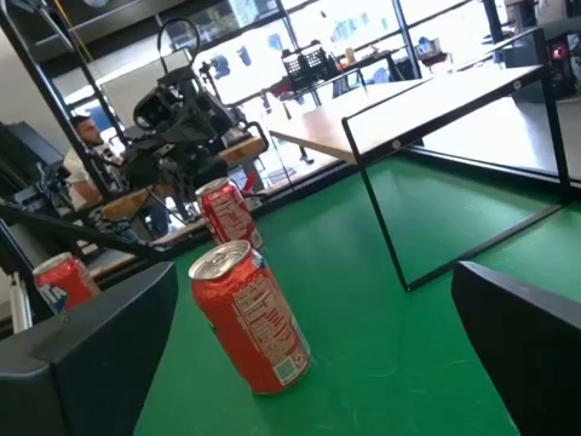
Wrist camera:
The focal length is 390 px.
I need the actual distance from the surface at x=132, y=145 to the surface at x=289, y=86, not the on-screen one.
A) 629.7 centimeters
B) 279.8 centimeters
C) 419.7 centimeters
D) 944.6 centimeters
B)
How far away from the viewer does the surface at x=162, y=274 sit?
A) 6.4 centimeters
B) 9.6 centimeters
B)
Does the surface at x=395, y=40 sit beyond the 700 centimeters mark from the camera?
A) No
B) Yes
A)
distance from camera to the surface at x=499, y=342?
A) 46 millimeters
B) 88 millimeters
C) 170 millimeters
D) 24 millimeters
B)
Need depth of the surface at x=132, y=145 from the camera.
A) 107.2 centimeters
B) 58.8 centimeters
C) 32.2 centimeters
B)
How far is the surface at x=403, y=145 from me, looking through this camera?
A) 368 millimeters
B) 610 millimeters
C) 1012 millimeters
A)
